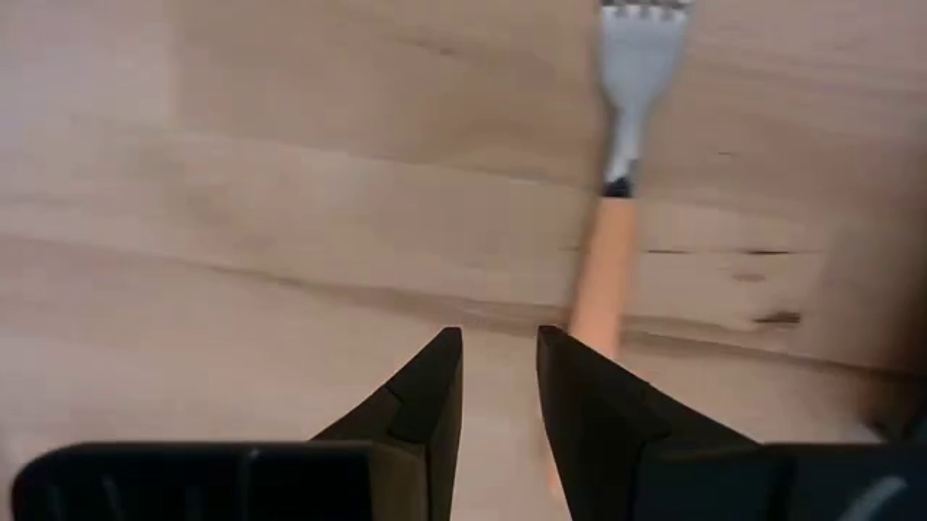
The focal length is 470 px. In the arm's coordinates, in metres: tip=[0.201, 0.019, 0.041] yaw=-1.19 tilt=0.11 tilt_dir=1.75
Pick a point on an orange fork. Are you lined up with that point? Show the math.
Orange fork: pixel (616, 217)
Going straight down, the gripper lands at: (508, 266)
Gap right in the picture ≈ 0.034 m
Gap up in the picture ≈ 0.018 m
Picture right, in the arm's axes = (cos(yaw), sin(yaw)) = (cos(-1.19), sin(-1.19)) = (0.372, -0.928)
Picture up, in the arm's axes = (-sin(yaw), cos(yaw)) = (0.928, 0.372)
Move = gap right · picture right + gap up · picture up = 0.034 · (0.372, -0.928) + 0.018 · (0.928, 0.372) = (0.029, -0.025) m
Goal = tip + move = (0.201, 0.019) + (0.029, -0.025) = (0.230, -0.006) m
Length of the move = √(0.029² + (-0.025)²) = 0.038 m
Lined up (within 0.02 m)? 0.038 ≥ 0.02, so no
